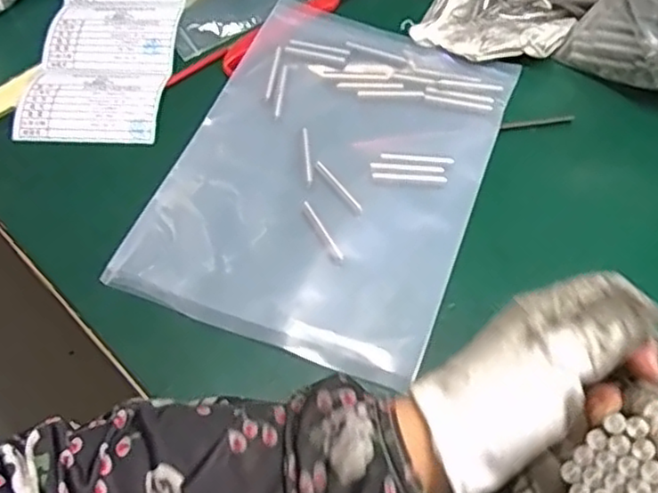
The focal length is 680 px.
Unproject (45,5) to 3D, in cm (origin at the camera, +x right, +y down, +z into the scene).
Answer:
(-24.2, -20.6, 56.3)

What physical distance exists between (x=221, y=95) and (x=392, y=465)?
30.2 cm

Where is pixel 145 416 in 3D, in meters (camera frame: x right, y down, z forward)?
(-0.083, 0.075, 0.312)

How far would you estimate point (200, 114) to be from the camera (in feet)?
1.564

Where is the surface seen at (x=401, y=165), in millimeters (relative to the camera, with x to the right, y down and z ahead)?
(47, -55, 451)

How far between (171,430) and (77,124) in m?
0.268

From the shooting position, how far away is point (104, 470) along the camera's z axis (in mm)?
293

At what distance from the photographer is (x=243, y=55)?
511 millimetres

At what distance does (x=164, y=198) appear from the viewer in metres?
0.438

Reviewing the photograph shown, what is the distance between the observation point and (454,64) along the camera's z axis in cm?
49.8

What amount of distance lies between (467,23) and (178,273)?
30.3cm

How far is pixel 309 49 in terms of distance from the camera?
50.5 centimetres

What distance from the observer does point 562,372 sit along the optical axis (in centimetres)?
27.0

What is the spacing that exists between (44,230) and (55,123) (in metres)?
0.089

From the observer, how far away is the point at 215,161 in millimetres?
452

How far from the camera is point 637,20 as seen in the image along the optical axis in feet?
1.454
